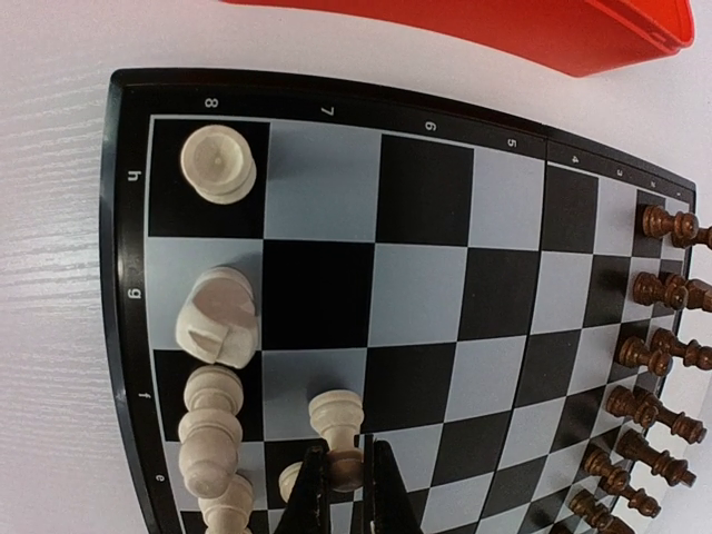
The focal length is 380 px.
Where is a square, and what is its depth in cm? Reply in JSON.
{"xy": [418, 280], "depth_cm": 11.5}
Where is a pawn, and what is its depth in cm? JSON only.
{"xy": [335, 411], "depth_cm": 10.2}
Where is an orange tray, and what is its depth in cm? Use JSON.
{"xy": [580, 38], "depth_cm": 9.9}
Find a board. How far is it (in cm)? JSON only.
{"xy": [441, 255], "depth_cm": 11.6}
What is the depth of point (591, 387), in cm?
15.0
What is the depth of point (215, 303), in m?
0.071
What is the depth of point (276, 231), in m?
0.102
